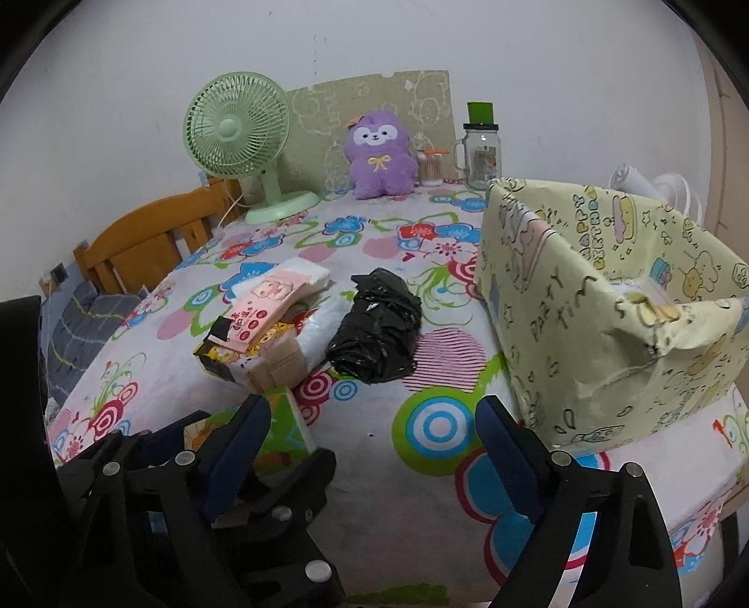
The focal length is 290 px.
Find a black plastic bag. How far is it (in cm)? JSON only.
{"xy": [373, 345], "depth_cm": 17.0}
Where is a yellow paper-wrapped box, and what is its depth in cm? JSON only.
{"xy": [607, 364], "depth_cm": 6.4}
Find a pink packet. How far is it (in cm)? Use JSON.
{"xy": [256, 313], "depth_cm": 20.1}
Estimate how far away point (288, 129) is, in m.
0.41
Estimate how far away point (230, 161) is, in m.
0.42
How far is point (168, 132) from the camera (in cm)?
53.0
